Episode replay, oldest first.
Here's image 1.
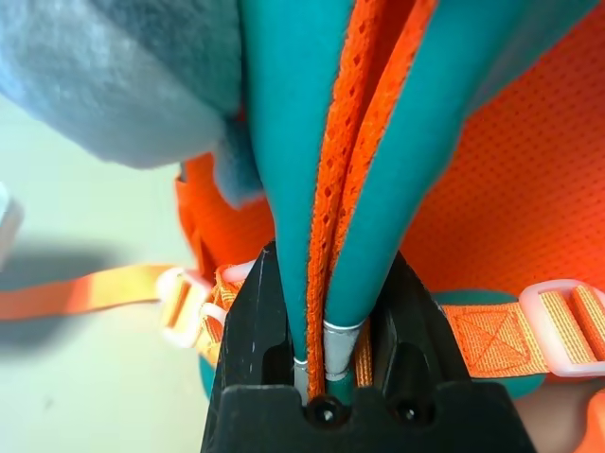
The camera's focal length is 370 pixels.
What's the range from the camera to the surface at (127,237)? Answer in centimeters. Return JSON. {"answer_cm": 34.4}
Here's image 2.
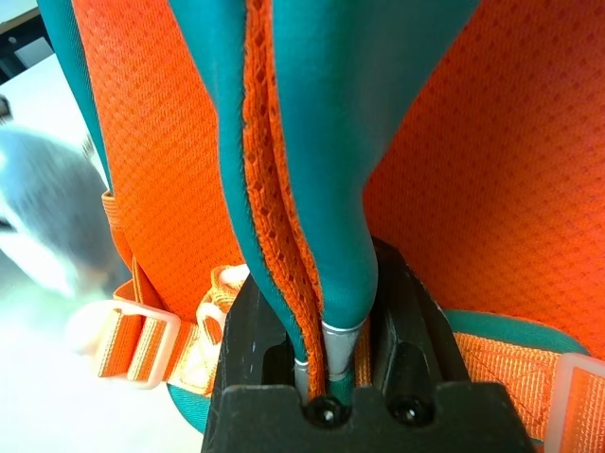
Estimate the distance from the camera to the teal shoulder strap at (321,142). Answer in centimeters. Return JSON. {"answer_cm": 5.7}
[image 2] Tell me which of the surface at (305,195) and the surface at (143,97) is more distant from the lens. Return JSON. {"answer": "surface at (143,97)"}
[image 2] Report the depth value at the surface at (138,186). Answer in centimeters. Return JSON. {"answer_cm": 12.9}
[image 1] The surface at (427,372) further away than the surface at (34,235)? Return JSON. {"answer": false}
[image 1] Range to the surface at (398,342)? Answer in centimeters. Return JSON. {"answer_cm": 7.8}
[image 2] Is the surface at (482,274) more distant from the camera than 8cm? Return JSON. {"answer": true}
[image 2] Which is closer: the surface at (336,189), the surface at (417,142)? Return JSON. {"answer": "surface at (336,189)"}
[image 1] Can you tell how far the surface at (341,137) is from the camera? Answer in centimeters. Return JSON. {"answer_cm": 6.2}
